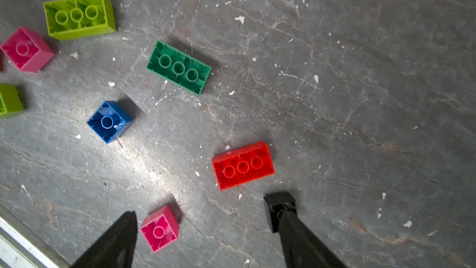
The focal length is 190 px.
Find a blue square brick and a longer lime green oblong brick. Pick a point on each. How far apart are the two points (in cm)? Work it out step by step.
Blue square brick: at (109, 122), depth ≈ 21.5 cm
Longer lime green oblong brick: at (78, 17), depth ≈ 20.8 cm
Gap in the image plane ≈ 11.1 cm
Depth gap = 21.5 − 20.8 = 0.7 cm
Straight-line distance = √(gap in the image plane² + depth gap²) = √(11.1² + 0.7²) = 11.1 cm
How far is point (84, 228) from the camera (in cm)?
23.7
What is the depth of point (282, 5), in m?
0.22
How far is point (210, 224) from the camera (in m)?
0.24
